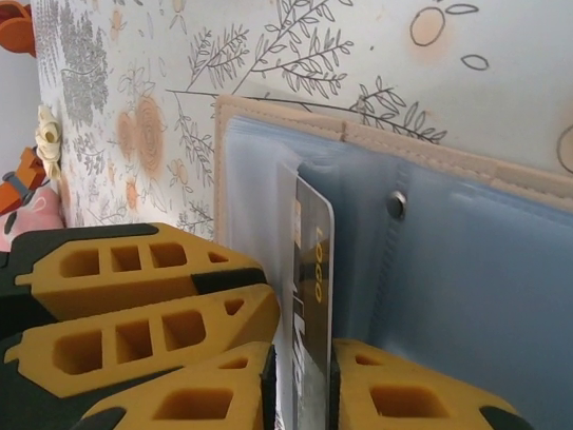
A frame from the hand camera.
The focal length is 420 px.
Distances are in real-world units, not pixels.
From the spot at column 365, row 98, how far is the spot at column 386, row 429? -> 3.0 in
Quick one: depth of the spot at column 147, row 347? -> 4.1 in
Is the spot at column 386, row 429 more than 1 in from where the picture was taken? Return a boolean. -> True
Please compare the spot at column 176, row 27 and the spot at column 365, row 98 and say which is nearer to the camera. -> The spot at column 365, row 98
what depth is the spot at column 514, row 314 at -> 3.2 in
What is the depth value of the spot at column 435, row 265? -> 3.8 in
